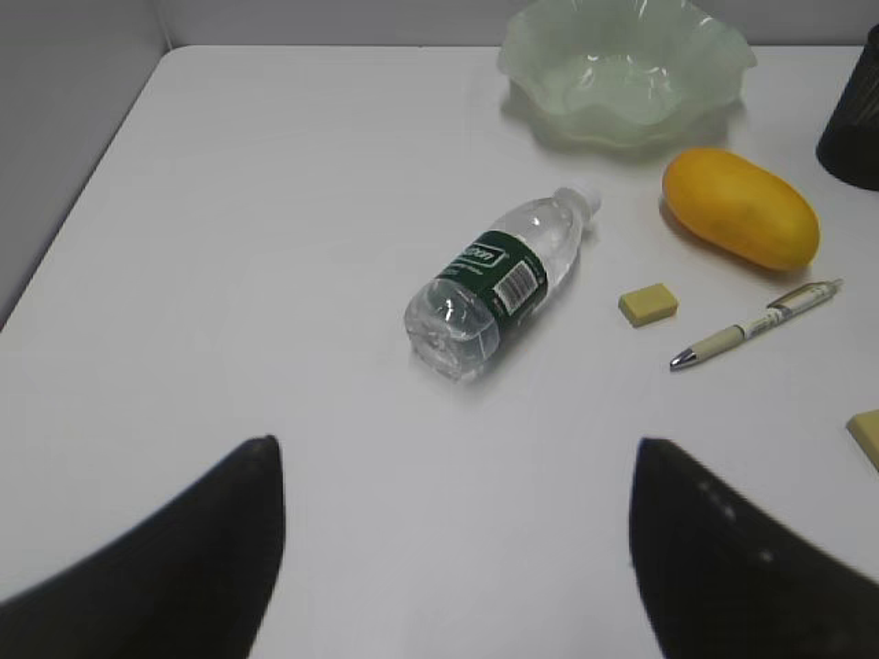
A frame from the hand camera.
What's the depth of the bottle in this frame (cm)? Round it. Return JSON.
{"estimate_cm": 40}
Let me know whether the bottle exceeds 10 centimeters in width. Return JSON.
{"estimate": false}
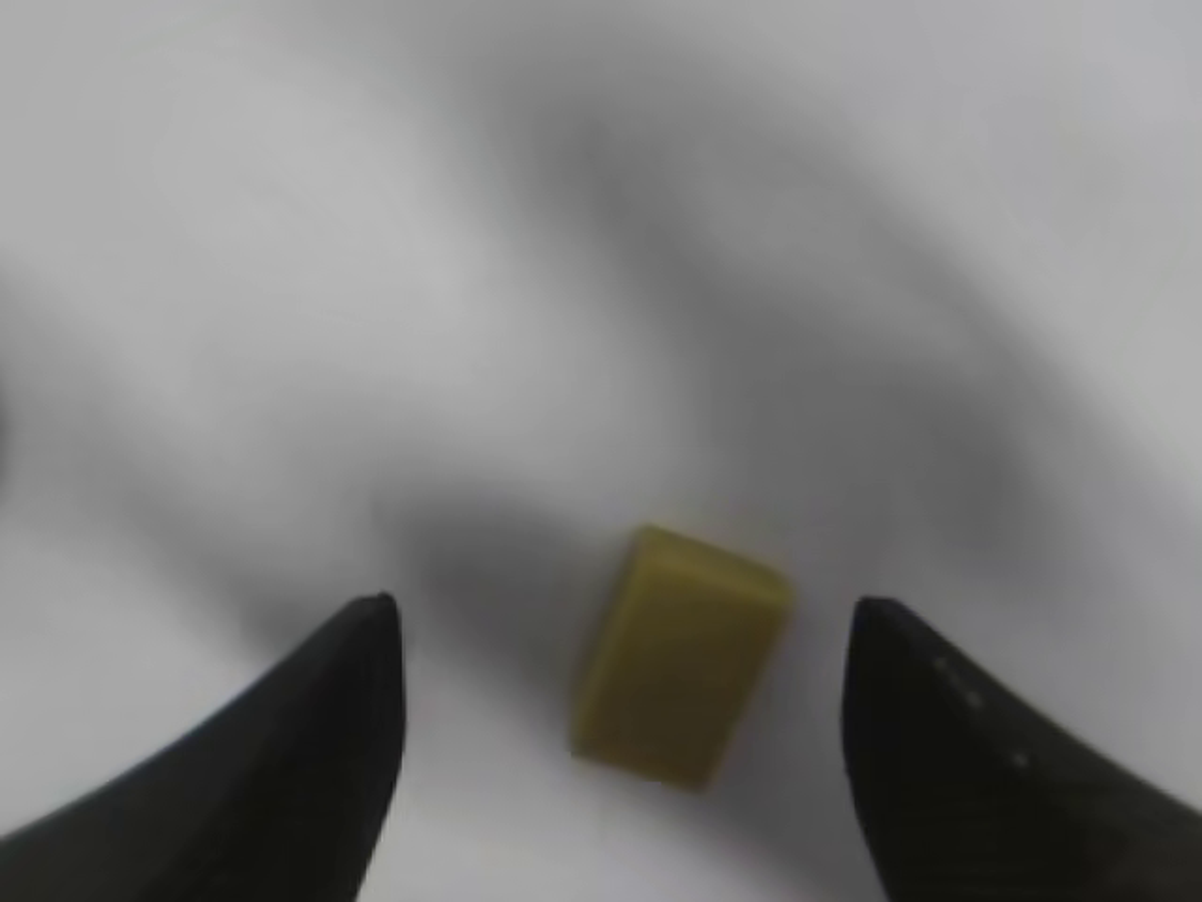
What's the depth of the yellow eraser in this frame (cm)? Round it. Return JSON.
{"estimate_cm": 13}
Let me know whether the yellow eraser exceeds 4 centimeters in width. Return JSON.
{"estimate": false}
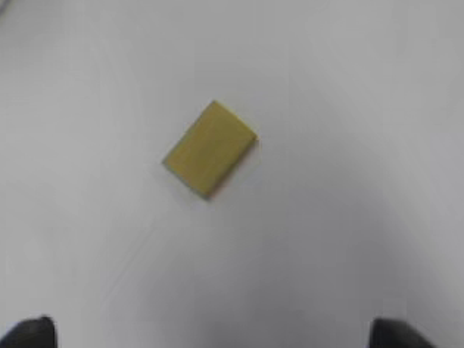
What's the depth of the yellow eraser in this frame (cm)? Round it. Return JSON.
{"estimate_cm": 27}
